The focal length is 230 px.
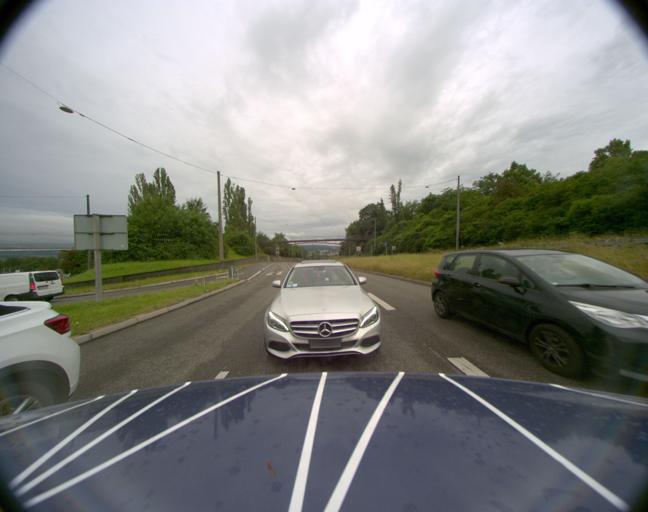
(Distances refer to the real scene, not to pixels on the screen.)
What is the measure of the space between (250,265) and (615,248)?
40.4 metres

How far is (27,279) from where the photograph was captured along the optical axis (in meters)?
12.4

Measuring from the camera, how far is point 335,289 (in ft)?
15.2

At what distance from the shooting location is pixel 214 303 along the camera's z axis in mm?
8800

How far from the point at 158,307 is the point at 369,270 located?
53.4ft

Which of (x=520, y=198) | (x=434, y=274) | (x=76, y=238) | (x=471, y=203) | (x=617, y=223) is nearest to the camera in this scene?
(x=434, y=274)

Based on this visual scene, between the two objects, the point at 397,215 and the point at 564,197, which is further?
the point at 397,215

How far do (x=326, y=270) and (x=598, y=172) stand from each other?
3496 cm

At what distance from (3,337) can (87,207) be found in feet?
131

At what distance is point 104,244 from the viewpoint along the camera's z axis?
9.73m

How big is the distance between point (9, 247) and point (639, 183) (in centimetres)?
9892

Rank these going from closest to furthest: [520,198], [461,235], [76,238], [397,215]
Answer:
[76,238] → [520,198] → [461,235] → [397,215]

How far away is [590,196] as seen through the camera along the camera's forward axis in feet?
72.1

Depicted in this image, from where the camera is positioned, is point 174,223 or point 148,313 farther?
point 174,223

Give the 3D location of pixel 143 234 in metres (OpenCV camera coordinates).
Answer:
(-21.31, -2.80, 26.71)

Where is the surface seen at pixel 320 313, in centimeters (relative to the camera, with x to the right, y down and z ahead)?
(-7, 80, 330)

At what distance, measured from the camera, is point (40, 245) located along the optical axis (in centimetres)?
5443

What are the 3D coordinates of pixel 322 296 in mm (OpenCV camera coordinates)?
(-57, 683, 4064)

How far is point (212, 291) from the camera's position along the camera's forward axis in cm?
1080

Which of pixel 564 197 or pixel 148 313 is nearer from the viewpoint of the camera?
pixel 148 313

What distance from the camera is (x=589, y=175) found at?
929 inches

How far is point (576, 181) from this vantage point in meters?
24.7

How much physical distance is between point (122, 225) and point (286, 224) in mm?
50779
